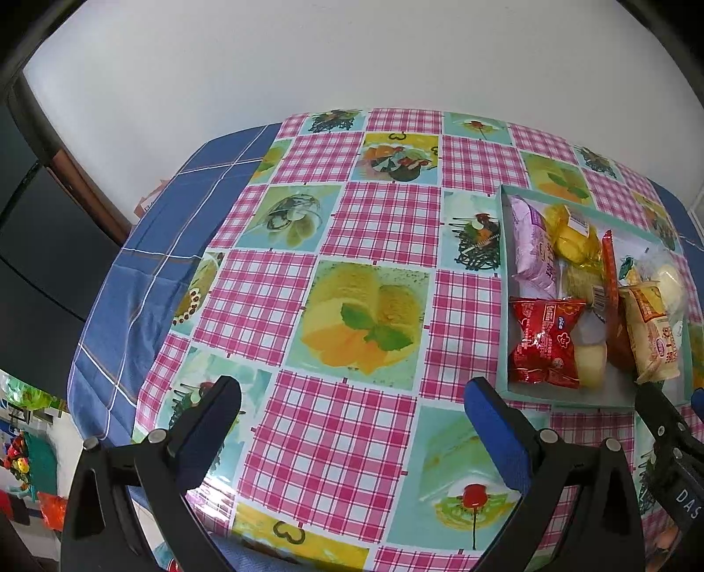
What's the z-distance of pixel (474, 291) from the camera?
around 233 millimeters
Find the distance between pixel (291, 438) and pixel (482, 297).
around 207 millimeters
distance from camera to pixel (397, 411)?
around 197 millimeters
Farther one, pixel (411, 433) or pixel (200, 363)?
pixel (200, 363)
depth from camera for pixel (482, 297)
around 229 millimeters
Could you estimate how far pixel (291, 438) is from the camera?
around 196 millimeters
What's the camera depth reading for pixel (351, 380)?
around 216 millimeters
